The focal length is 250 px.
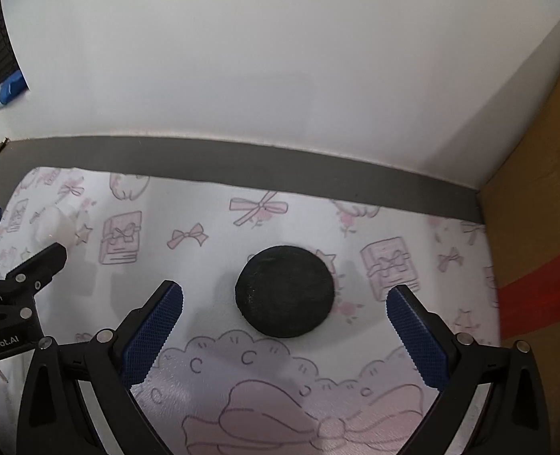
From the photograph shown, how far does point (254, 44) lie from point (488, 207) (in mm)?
229

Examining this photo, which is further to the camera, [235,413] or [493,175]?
[493,175]

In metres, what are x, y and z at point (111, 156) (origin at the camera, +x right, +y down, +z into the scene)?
(-0.163, -0.066, 0.190)

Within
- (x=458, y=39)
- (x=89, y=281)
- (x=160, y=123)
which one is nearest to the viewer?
(x=458, y=39)

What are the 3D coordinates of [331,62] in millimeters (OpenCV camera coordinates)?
(32, -102, 125)

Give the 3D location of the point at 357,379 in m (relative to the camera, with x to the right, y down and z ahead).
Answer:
(0.043, 0.087, 0.116)

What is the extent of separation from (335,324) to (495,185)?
7.21 inches

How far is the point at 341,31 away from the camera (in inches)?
4.15

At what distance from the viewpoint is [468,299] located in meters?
0.14

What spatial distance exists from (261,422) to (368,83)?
0.698 feet

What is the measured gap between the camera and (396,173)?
0.618 ft

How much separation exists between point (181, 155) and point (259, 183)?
0.248 feet

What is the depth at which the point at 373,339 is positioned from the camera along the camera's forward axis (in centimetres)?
12.7

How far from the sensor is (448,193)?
18.2 cm

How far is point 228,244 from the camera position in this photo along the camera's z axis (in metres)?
0.15

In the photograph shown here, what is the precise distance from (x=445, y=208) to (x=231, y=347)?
19.1 centimetres

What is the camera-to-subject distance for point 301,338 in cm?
12.8

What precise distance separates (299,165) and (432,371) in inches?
6.41

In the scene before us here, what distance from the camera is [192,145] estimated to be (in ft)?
0.64

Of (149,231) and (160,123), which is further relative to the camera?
(160,123)

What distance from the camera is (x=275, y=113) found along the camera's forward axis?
0.17 meters

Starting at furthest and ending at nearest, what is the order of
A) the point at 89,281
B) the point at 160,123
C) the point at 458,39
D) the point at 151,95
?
the point at 160,123 > the point at 151,95 > the point at 89,281 > the point at 458,39
